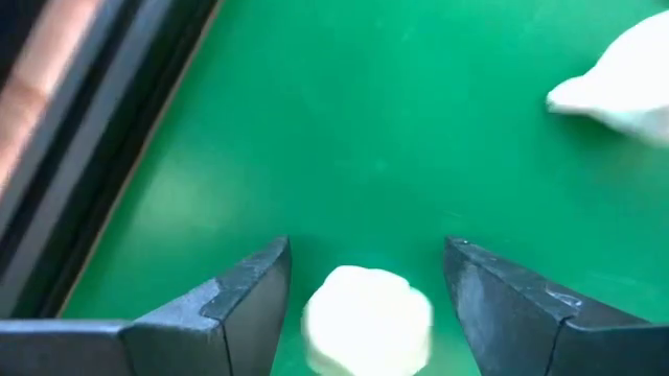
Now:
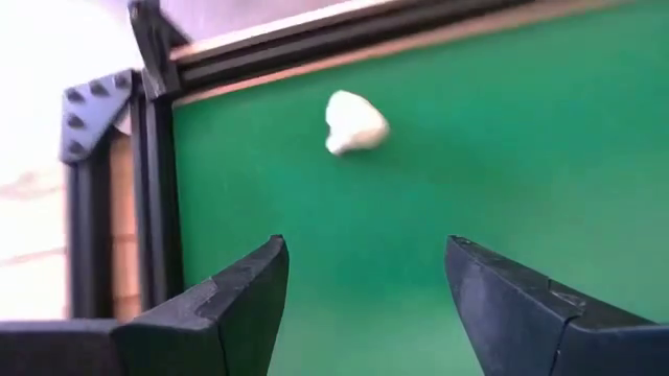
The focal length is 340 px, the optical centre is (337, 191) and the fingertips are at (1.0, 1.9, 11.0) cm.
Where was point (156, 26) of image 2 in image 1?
out of view
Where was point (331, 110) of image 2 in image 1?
[622, 42]
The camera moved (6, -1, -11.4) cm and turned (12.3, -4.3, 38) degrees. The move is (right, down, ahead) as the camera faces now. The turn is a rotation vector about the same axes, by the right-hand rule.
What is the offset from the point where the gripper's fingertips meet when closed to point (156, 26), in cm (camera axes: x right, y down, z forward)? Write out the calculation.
Match in image 1: out of view, so can't triangulate
Depth ~ 25.0 cm
Right of the camera ~ -13.5 cm
Down from the camera ~ -12.3 cm
Offset = (right, down, depth) - fingertips = (-13.5, -12.3, 25.0) - (1.0, 1.9, 11.0) = (-14.5, -14.2, 14.0) cm
Is that point where the fingertips would close? no
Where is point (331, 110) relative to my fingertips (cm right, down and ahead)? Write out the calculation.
Match in image 1: (622, 42)
Lens distortion: small
With the camera's turn undone = (622, 42) rotated by (-12.3, 4.3, -38) degrees = (506, -25)
Shift in x = 506 - 331 = 175 px
Pixels from centre = 506 - 337 = 169 px
Depth = (focal length * move right - pixels from centre * move ahead) / shift = (340 * 6 - 169 * (-11.4)) / 175 = (2040 - (-1926.6)) / 175 = 3966.6 / 175 = 22.7 cm
Right of the camera = (x - centre x) * depth / focal length = (331 - 337) * 22.7 / 340 = -0.4 cm
Down from the camera = (y - centre y) * depth / focal length = (110 - 191) * 22.7 / 340 = -5.4 cm
Offset = (right, down, depth) - fingertips = (-0.4, -5.4, 22.7) - (1.0, 1.9, 11.0) = (-1.4, -7.3, 11.7) cm
Is that point where the fingertips would close? no
